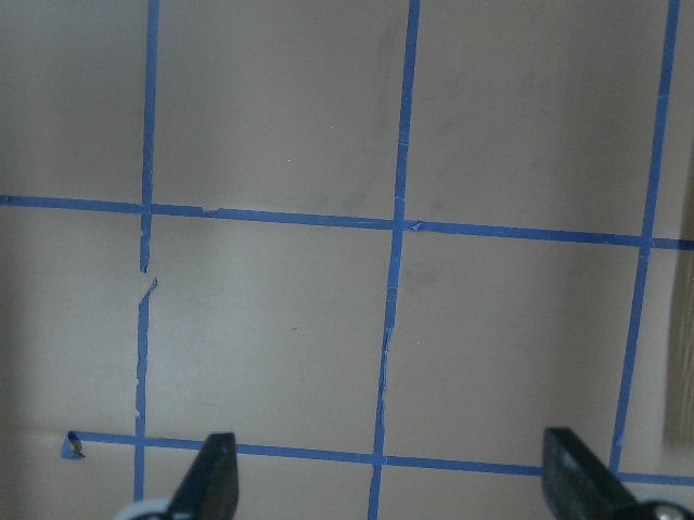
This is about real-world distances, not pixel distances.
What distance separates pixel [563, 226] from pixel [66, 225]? 48.5cm.
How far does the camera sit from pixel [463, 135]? 47.5cm.
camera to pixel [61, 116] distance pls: 48.2cm.
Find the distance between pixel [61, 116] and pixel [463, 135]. 38.7cm.
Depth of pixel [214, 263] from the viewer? 49.4cm.
